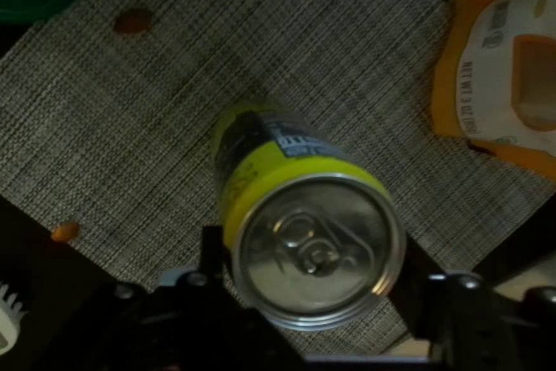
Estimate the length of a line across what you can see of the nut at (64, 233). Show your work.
Physical size: about 1.9 cm
Edges: (53, 241), (79, 224)
Size in pixels = sqrt((79 - 53)^2 + (241 - 224)^2) = 31 px
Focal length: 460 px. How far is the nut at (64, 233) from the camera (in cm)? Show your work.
Depth = focal length * physical size / size in pixels = 460 * 1.9 / 31 = 28.2 cm
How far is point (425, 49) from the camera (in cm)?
28.7
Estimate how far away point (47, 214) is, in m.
0.271
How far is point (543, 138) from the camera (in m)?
0.255
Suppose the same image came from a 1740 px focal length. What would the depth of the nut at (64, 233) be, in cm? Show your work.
Depth = focal length * physical size / size in pixels = 1740 * 1.9 / 31 = 106.6 cm
